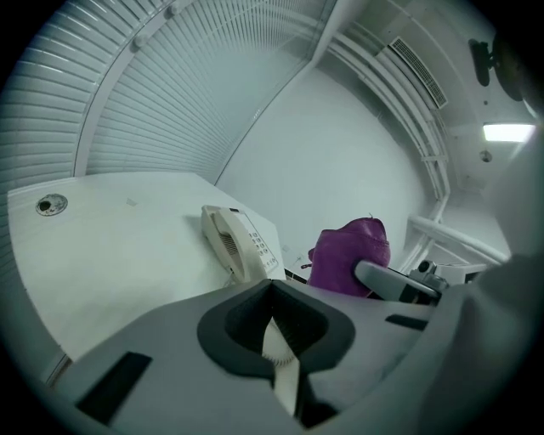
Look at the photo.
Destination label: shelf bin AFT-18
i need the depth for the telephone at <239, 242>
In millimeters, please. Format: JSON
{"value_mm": 244}

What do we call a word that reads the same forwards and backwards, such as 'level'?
It is called a palindrome.

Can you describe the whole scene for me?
A gripper points toward a white desktop holding a cream corded-style telephone, with a purple item beyond it to the right. Blinds and a glass panel stand behind the desk on the left, and a ceiling light shines at the upper right. The fisheye lens leaves dark curved corners around the view.

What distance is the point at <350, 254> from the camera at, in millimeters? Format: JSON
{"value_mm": 149}

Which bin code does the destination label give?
AFT-18

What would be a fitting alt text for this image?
A wide fisheye view from a gripper facing a white desk in a pale room with blinds.

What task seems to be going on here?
Unclear; possibly approaching items at a desk

